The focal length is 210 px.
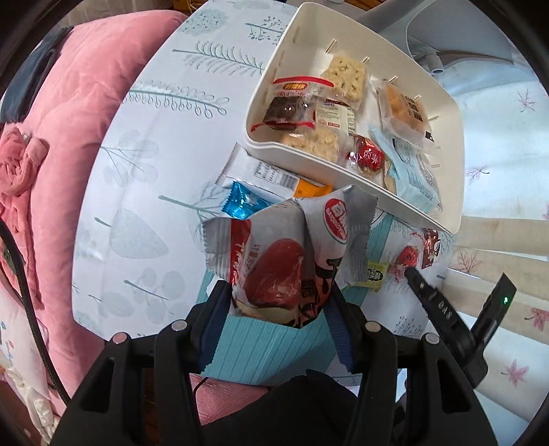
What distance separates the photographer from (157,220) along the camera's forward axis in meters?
0.227

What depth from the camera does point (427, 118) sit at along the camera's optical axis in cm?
21.9

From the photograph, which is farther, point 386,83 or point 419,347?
point 386,83

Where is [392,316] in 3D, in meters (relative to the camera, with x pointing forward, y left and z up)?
(0.313, -0.213, -0.149)

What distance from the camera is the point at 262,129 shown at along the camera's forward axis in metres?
0.226

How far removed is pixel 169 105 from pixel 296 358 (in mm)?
401

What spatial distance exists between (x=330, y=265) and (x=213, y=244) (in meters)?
0.059

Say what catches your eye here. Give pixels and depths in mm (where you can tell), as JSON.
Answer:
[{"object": "white bin", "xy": [343, 165]}, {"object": "blue candy", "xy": [244, 204], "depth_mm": 226}, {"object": "pink quilt", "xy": [69, 137]}, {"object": "white-and-orange packet", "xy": [261, 172], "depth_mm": 229}, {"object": "grey snack packet", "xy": [285, 254], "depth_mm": 95}]

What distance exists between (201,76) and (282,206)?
254mm

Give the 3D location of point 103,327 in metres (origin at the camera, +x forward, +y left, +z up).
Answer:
(0.215, 0.255, -0.142)

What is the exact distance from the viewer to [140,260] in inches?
8.86

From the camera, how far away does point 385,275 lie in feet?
0.913

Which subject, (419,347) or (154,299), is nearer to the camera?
(419,347)

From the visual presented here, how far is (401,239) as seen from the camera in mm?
300

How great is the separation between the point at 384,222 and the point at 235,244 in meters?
0.265

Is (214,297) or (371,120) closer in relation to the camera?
(214,297)

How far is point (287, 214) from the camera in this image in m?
0.097

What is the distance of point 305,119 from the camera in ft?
0.647
